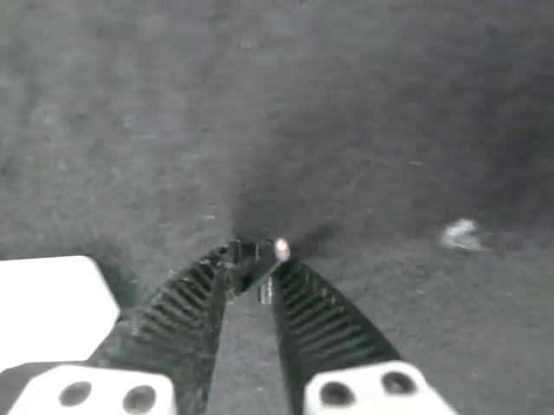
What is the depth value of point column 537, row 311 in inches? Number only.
5.2
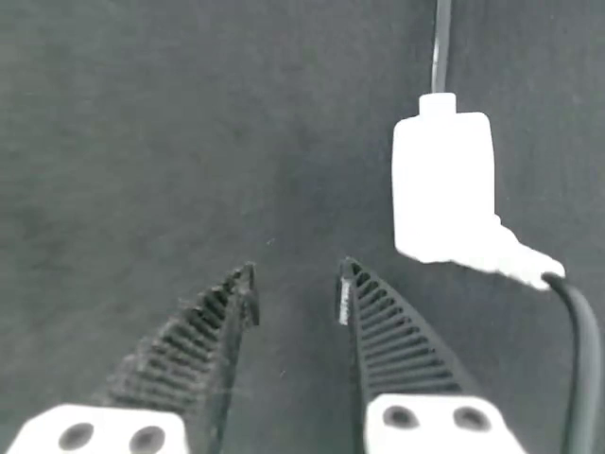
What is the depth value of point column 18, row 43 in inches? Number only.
5.0
